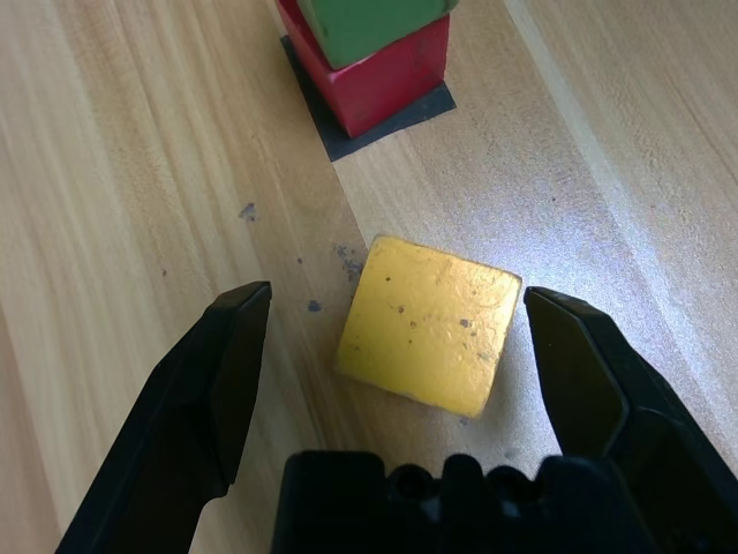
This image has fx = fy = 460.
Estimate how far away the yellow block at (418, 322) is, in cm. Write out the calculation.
Actual size ≈ 3.9 cm
Opposite edges: (353, 303), (501, 348)
Size in the image = √((501 - 353)² + (348 - 303)²) = 155 px
Depth = focal length × actual size / size in the image = 460 × 3.9 / 155 = 11.6 cm
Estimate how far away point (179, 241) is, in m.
0.17
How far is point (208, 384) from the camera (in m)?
0.08
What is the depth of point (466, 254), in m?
0.16
